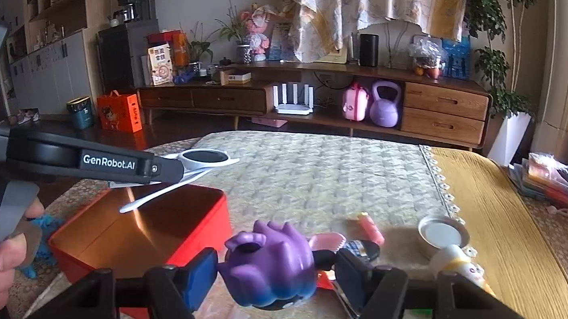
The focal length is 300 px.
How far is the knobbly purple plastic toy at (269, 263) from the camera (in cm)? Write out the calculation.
True size ~ 4.0 cm
Edge pixels: (225, 283), (309, 247)
Size in pixels = sqrt((309 - 225)**2 + (283 - 247)**2) = 91 px
Depth = focal length * true size / size in pixels = 300 * 4.0 / 91 = 13.2 cm
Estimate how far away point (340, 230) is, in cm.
39.5
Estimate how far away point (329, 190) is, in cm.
48.4
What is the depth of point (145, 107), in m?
2.213
